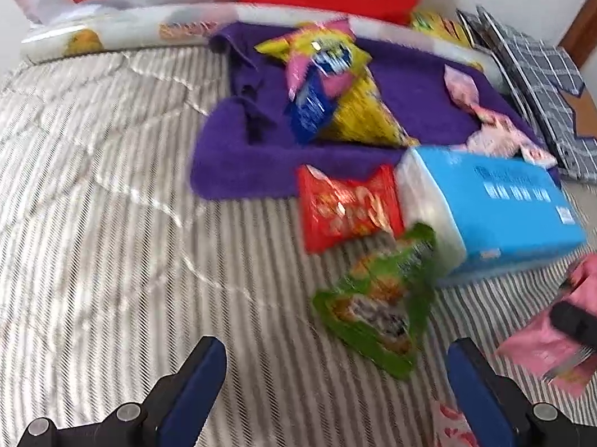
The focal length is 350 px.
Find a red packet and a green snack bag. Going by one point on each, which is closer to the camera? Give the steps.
Red packet: pixel (349, 207), depth ≈ 21.4 cm
Green snack bag: pixel (382, 299), depth ≈ 17.7 cm
Compare the depths: 17.7 < 21.4
Answer: green snack bag
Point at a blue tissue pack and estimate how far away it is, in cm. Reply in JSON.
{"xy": [500, 204], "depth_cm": 20.9}
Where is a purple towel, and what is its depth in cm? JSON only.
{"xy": [242, 165], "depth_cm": 20.3}
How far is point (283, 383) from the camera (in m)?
0.172
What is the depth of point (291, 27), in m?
0.311
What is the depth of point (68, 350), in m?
0.140
